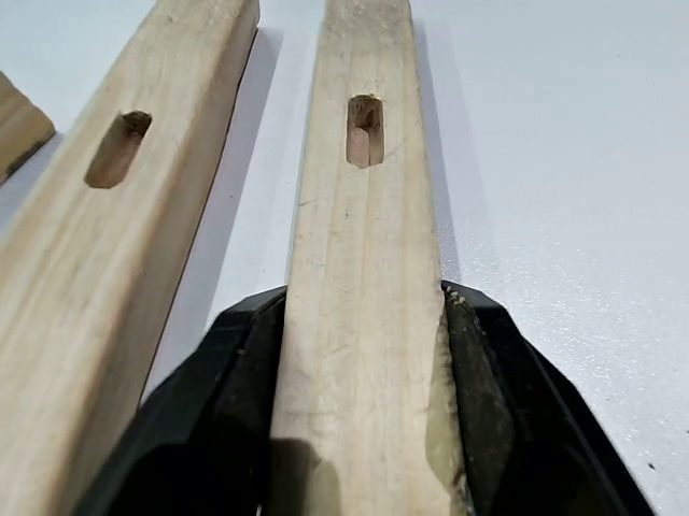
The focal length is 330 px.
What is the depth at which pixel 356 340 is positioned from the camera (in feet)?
0.260

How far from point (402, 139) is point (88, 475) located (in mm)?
122

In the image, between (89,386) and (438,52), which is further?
(438,52)

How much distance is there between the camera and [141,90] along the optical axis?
0.388ft

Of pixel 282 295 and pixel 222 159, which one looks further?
pixel 222 159

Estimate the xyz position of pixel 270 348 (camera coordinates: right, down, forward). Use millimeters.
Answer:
(-19, 18, 77)

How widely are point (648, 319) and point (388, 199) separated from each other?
0.287ft

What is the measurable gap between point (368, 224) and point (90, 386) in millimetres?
77

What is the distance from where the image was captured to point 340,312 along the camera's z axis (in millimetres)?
82

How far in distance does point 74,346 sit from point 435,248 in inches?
3.66

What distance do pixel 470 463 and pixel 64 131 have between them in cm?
19.1

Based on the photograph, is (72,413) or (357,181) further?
(357,181)

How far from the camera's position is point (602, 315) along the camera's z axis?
0.327 ft

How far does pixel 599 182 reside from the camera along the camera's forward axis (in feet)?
0.402

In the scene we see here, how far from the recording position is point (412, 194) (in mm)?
99

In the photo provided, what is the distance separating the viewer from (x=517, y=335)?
6.6 centimetres

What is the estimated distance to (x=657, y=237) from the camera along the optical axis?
0.369 feet

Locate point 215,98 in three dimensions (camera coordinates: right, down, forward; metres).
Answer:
(-0.052, -0.068, 0.126)

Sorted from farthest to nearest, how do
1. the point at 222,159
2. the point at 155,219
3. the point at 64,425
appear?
1. the point at 222,159
2. the point at 155,219
3. the point at 64,425

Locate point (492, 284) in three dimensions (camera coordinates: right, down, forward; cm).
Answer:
(4.5, 0.3, 10.4)

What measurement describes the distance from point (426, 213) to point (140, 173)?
8.9cm

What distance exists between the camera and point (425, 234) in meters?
0.093

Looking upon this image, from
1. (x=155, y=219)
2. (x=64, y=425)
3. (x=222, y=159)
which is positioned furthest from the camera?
(x=222, y=159)
